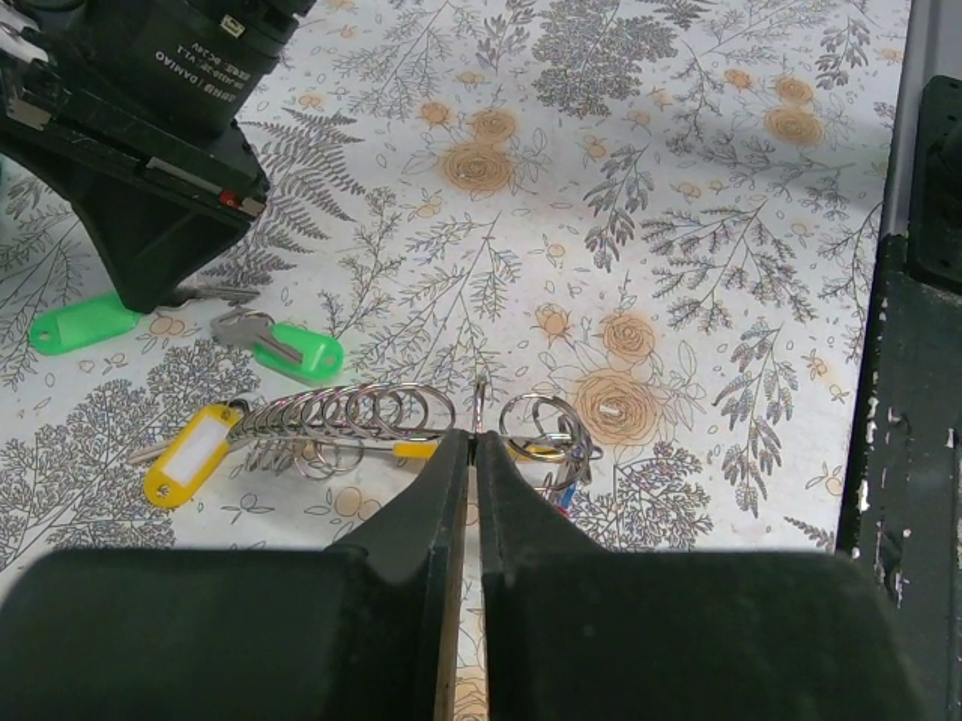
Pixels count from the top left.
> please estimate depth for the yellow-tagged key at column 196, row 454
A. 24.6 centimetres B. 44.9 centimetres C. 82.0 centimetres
A
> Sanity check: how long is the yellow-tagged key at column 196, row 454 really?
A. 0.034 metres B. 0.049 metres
B
